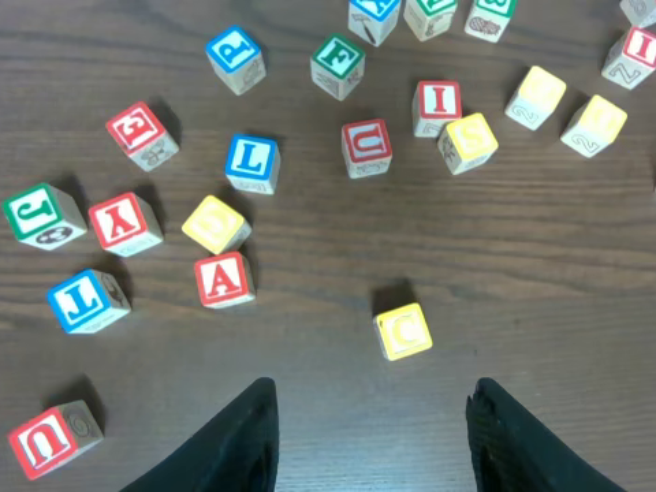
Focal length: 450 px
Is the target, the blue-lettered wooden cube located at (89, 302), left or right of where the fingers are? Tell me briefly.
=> Confirmed: left.
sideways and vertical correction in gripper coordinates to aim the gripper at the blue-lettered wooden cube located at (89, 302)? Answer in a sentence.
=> Move the gripper 17.4 centimeters to the left and 8.0 centimeters down.
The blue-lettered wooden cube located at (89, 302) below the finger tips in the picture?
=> No.
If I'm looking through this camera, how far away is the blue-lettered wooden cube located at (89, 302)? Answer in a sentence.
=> I'd estimate 27.4 centimeters.
